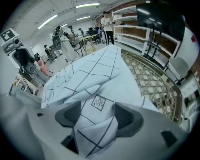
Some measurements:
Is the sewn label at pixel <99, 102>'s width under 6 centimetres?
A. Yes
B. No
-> A
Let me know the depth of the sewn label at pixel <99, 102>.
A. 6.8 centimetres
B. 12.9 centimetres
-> B
